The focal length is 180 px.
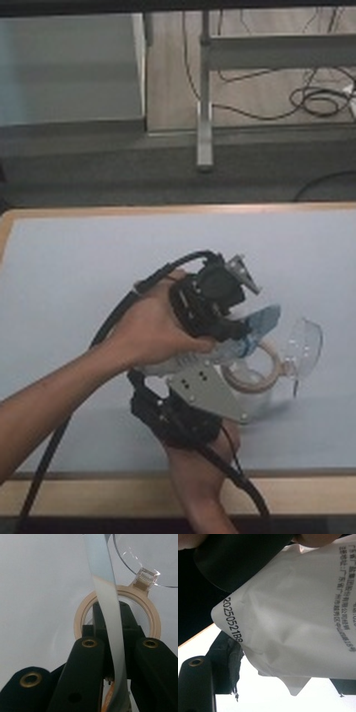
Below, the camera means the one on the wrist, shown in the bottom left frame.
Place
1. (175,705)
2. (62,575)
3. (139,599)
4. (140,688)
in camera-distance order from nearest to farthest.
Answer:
1. (175,705)
2. (140,688)
3. (139,599)
4. (62,575)

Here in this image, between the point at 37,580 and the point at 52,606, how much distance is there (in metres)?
0.048

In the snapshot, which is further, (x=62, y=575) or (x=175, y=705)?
(x=62, y=575)

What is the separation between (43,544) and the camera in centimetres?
29.3

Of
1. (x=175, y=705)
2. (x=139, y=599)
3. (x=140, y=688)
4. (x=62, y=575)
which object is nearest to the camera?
(x=175, y=705)

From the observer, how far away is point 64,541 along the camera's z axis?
292 mm

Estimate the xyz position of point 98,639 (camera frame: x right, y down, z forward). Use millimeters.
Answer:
(4, 7, 85)

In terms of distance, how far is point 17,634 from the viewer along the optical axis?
0.262 metres

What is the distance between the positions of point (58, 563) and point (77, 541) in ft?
0.162

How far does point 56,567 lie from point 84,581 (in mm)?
51

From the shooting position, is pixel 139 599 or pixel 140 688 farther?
pixel 139 599

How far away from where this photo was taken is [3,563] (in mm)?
287

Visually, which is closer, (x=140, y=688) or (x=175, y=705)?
(x=175, y=705)

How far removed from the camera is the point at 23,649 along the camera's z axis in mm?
257

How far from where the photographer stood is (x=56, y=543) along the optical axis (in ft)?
0.958

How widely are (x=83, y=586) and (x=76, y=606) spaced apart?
3.2cm

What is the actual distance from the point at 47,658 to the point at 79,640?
0.181 m

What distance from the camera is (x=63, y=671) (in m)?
0.064

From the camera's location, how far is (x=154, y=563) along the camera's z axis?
0.478 feet

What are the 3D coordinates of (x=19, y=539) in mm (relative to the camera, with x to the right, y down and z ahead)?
(-112, -134, 296)

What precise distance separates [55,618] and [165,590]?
0.556 ft

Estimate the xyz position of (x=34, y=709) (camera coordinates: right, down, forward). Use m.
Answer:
(-0.015, 0.024, 0.052)

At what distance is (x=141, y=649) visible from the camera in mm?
75
